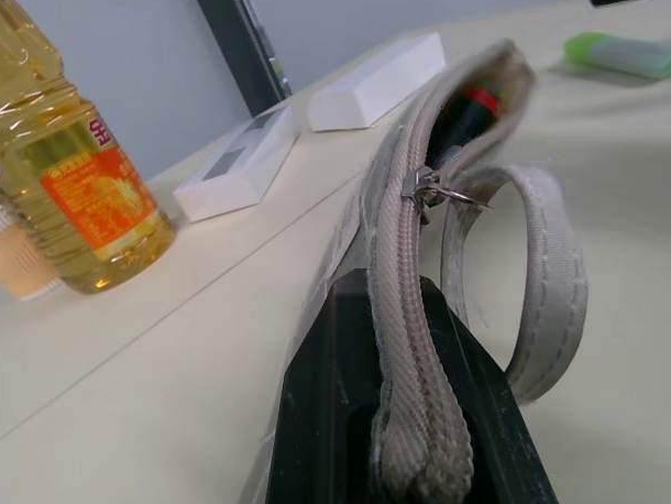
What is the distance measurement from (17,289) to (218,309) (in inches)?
10.07

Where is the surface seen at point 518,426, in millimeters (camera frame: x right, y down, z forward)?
(25, 24, 58)

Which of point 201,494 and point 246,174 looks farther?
point 246,174

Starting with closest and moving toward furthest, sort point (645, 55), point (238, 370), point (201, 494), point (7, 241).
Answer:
point (201, 494)
point (238, 370)
point (645, 55)
point (7, 241)

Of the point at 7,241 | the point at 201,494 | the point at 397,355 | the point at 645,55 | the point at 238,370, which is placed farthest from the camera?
the point at 7,241

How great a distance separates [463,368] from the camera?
0.06 metres

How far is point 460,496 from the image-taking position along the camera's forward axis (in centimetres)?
5.4

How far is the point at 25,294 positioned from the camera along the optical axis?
393mm

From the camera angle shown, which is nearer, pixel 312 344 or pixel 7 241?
pixel 312 344

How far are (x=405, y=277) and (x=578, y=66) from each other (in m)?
0.38

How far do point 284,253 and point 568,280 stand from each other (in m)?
0.23

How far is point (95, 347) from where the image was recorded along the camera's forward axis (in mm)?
276

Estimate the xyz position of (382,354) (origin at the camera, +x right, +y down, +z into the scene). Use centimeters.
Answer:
(0.7, 1.5, 6.3)

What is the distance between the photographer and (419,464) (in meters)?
0.06

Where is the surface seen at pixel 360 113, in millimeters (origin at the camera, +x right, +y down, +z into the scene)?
(24, -135, 423)

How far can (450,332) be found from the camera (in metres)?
0.07

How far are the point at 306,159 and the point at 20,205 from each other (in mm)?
237

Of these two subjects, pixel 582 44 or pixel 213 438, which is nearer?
pixel 213 438

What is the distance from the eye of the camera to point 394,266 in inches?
2.68

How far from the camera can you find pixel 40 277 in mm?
387

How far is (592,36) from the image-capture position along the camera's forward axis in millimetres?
340

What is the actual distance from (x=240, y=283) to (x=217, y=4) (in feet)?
2.81
